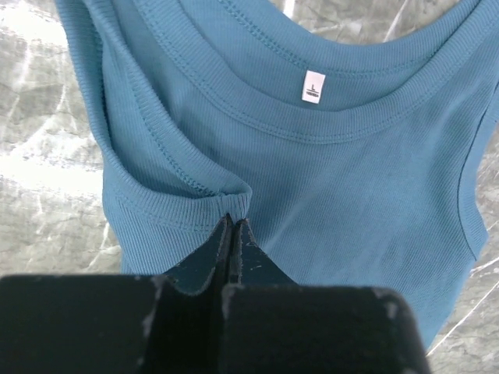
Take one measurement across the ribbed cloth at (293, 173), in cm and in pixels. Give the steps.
Physical size ≈ 23.1 cm
Edge pixels: (104, 173), (475, 173)
Size in pixels = 475 - 104 = 371 px
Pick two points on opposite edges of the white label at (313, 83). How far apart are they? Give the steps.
Physical size ≈ 1.6 cm
Edge pixels: (309, 101), (316, 72)
Size in pixels = √((316 - 309)² + (101 - 72)²) = 30 px
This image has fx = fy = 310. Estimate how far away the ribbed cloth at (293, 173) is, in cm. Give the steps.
Distance = focal length · physical size / size in pixels = 310 · 23.1 / 371 = 19.3 cm
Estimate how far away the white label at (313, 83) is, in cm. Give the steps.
Distance = focal length · physical size / size in pixels = 310 · 1.6 / 30 = 16.5 cm
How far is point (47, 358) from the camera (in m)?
0.029
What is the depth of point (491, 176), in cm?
22.0
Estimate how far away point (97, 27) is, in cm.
14.1
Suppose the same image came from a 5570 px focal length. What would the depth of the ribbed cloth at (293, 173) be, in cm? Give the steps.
Distance = focal length · physical size / size in pixels = 5570 · 23.1 / 371 = 346.8 cm
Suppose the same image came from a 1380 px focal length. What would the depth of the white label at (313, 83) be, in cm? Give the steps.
Distance = focal length · physical size / size in pixels = 1380 · 1.6 / 30 = 73.6 cm
